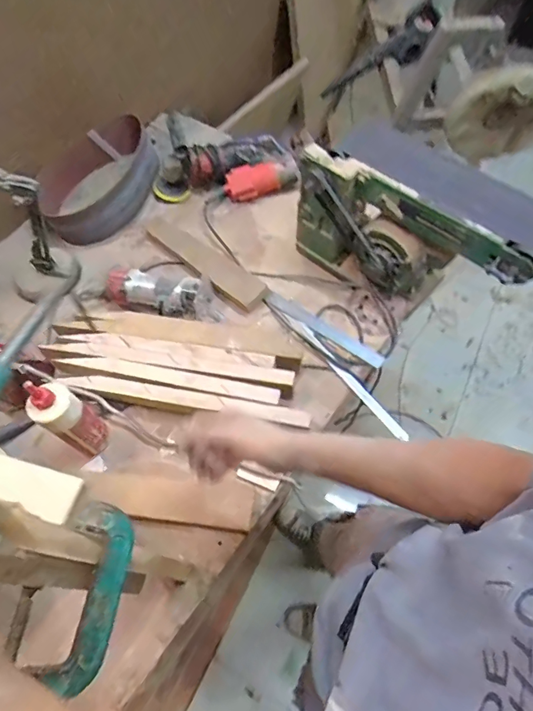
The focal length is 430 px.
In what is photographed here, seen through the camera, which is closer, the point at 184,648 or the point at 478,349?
the point at 184,648

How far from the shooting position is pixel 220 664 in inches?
46.28

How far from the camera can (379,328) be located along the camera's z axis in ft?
2.86

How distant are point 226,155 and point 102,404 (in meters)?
0.63

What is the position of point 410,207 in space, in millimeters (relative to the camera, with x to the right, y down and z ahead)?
(229, -235, 687)

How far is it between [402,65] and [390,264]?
1066 millimetres

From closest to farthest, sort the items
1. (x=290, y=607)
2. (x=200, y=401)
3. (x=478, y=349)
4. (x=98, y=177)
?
(x=200, y=401)
(x=98, y=177)
(x=290, y=607)
(x=478, y=349)

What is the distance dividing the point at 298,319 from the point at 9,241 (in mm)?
704

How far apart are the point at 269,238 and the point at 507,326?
1092 mm

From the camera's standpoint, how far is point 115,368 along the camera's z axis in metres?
0.79

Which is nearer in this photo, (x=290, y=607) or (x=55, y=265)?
(x=55, y=265)

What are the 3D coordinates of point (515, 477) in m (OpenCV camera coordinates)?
(0.233, 0.113, 0.404)

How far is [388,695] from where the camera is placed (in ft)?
1.05

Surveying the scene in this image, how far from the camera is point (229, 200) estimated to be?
1.02 metres

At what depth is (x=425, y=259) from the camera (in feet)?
2.49

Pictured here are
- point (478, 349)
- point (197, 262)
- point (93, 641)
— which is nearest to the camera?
point (93, 641)

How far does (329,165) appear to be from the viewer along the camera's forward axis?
732 mm

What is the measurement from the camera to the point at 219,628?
119.5 cm

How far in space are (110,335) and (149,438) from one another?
21.3cm

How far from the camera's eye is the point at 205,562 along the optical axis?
70.0 cm

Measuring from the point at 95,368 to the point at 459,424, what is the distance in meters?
1.24

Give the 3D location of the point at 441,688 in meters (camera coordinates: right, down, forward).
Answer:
(0.111, 0.211, 0.274)

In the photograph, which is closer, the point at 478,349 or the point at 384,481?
the point at 384,481
